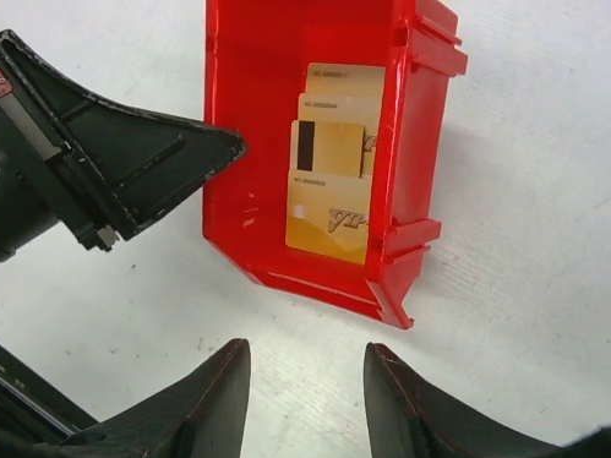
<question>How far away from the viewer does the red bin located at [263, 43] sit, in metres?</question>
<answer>around 0.279 m</answer>
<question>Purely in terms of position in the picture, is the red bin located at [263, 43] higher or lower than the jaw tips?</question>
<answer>higher</answer>
